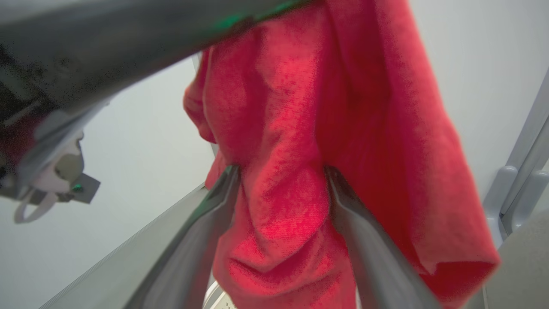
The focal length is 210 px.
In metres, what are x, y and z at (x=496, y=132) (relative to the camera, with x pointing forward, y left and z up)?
(0.502, -0.557, 0.058)

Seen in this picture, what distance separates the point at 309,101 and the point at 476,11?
612 mm

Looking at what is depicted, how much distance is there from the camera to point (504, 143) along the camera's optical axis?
50.3cm

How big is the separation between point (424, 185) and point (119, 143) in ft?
2.30

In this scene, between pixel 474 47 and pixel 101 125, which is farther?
pixel 101 125

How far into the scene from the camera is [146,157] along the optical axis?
0.65m

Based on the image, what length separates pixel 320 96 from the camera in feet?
0.31

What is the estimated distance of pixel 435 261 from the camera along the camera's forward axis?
0.290 ft

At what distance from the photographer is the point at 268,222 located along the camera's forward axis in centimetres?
9.6

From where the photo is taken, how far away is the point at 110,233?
1.965 ft

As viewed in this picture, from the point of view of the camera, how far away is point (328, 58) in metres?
0.09

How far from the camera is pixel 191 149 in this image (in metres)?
0.79

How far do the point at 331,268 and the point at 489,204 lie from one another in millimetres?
750

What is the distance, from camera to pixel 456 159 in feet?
0.23

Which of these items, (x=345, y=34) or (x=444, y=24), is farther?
(x=444, y=24)

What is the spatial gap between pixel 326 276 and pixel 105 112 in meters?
0.65

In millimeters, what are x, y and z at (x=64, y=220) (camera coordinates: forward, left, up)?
(499, 518, -160)

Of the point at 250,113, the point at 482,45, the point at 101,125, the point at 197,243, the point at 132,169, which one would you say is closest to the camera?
the point at 197,243

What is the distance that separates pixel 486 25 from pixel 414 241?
24.17 inches

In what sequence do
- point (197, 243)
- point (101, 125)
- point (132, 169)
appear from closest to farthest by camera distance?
1. point (197, 243)
2. point (101, 125)
3. point (132, 169)

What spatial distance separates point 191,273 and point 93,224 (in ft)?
2.29

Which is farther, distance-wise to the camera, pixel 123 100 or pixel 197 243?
pixel 123 100

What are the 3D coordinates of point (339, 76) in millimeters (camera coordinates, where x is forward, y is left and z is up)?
(96, -30, 36)
